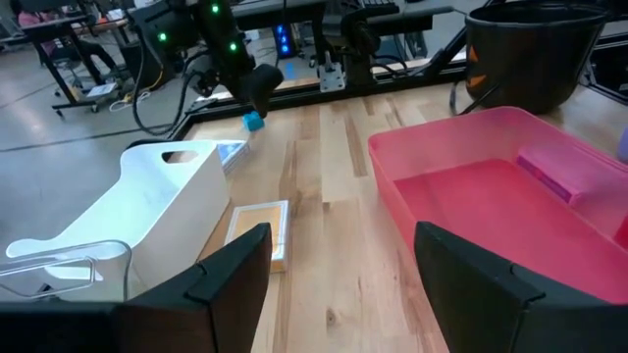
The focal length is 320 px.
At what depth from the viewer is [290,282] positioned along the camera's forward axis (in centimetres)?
30.1

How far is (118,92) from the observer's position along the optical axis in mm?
3547

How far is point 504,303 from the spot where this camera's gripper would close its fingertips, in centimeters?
5.4

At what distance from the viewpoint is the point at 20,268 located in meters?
0.23

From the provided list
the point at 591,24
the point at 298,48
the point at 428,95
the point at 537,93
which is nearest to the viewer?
the point at 591,24

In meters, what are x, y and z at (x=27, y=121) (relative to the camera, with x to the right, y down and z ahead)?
(-3.326, -0.672, 3.623)

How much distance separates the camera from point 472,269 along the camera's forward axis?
7.3cm

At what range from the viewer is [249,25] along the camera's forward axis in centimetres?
103.3

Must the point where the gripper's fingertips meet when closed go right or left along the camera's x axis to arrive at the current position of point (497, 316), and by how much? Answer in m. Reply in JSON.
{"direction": "right", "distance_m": 0.027}

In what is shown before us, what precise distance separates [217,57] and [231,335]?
44.9 centimetres

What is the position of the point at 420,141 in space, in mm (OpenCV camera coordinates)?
(124, -45, 379)

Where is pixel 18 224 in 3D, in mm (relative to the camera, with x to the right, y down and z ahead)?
(-1887, 282, 1990)

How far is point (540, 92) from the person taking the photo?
443 millimetres

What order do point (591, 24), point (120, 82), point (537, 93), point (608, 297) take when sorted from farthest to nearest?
point (120, 82), point (537, 93), point (591, 24), point (608, 297)

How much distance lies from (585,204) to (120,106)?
4170 mm

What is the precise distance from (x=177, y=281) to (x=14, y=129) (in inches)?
187.15

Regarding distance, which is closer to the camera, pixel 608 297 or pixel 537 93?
pixel 608 297

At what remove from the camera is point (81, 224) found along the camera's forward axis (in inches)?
13.69

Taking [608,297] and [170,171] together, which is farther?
[170,171]

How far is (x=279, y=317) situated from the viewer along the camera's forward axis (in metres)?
0.27

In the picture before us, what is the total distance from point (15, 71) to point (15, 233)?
4.83 metres

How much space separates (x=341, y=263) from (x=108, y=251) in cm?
19.7

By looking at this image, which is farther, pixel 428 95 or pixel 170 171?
pixel 428 95

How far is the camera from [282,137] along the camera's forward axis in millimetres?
553

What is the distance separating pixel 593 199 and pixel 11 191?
3.28 metres

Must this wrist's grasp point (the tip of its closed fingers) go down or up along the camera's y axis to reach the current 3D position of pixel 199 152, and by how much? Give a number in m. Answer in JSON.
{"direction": "up", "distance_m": 0.053}

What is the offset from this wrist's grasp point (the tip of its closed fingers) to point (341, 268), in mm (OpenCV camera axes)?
(14, 66, 197)
